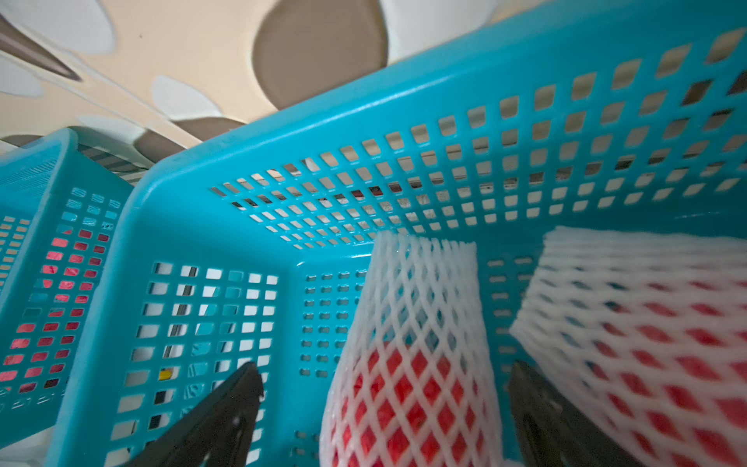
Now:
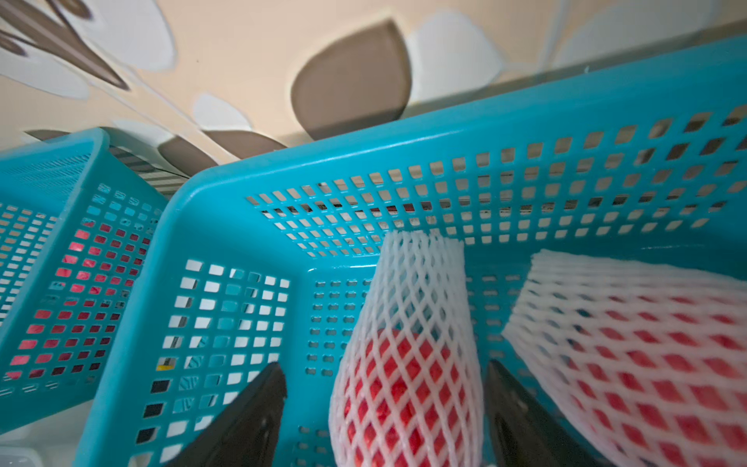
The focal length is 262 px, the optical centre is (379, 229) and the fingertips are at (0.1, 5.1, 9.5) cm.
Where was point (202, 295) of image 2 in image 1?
[174, 300]
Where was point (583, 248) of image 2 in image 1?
[608, 221]
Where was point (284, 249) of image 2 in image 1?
[266, 243]
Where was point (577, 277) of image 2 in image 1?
[603, 259]
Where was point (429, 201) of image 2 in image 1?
[418, 177]
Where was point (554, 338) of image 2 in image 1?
[575, 337]
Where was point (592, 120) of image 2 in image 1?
[623, 47]
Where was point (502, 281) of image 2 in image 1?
[511, 265]
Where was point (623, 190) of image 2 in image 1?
[662, 144]
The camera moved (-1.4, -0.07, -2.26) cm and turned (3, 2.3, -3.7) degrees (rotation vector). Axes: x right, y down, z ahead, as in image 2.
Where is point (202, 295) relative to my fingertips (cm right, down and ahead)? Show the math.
Same point in image 1: (174, 300)
Lens distortion: small
With the camera's turn undone = (174, 300) rotated by (-3, -2.3, 3.7) degrees = (148, 303)
Parallax in x = 148 − 202 = -54 px
Pixels from centre = 148 − 379 = -231 px
Depth = (focal length × move right − pixels from centre × move ahead) ÷ parallax = (262 × (-1.4) − (-231) × (-2.26)) ÷ (-54) = (-366.8 − 522.06) ÷ (-54) = -888.86 ÷ (-54) = 16.5 cm
Right of the camera ≈ -11.2 cm
Down from the camera ≈ 3.9 cm
Offset = (right, down, depth) − fingertips = (-11.2, 3.9, 16.5) − (0.1, 5.1, 9.5) = (-11.3, -1.2, 7.0) cm
Between the fingers? no
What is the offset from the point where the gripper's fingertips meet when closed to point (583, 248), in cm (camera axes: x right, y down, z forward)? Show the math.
Same point in image 1: (608, 221)
Lens distortion: small
With the camera's turn undone = (608, 221) rotated by (-3, -2.3, 3.7) degrees = (590, 249)
Parallax in x = 590 − 583 = 7 px, too small to triangulate
Depth ≈ 16.6 cm
Right of the camera = (x − centre x) × depth ÷ focal length = (583 − 379) × 16.6 ÷ 262 = 12.9 cm
Down from the camera = (y − centre y) × depth ÷ focal length = (248 − 229) × 16.6 ÷ 262 = 1.2 cm
Offset = (right, down, depth) − fingertips = (12.9, 1.2, 16.6) − (0.1, 5.1, 9.5) = (12.8, -3.9, 7.1) cm
Between the fingers? no
